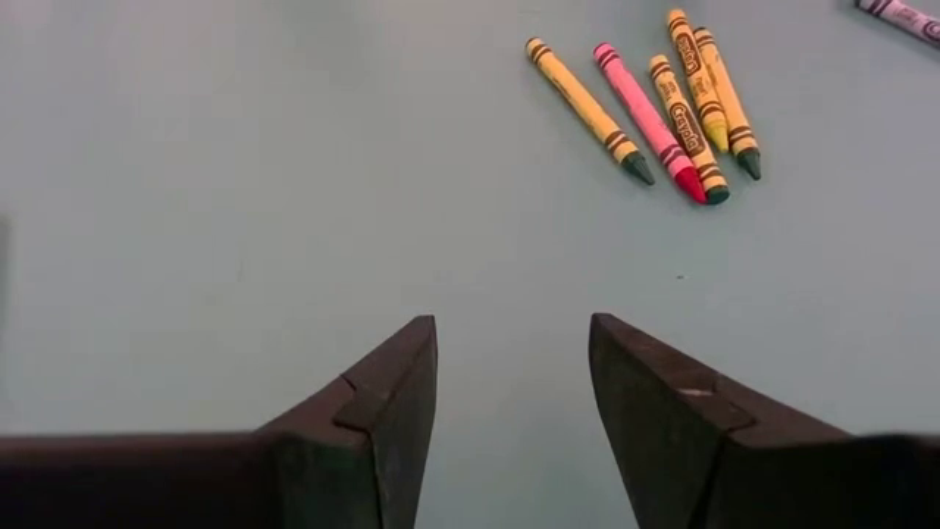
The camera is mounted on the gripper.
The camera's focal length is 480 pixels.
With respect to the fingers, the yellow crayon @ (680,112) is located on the right.
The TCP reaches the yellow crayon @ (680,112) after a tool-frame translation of 7.6 cm to the right, 4.5 cm up and 10.7 cm forward.
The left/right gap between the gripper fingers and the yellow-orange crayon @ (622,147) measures 4.9 cm to the right.
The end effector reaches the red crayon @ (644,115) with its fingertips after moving 6.1 cm to the right, 4.4 cm up and 10.6 cm forward.
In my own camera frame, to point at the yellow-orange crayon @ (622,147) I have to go up.
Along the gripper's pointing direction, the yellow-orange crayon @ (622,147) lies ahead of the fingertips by 9.0 cm.
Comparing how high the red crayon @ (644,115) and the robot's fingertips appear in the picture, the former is higher.
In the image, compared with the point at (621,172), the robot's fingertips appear lower.
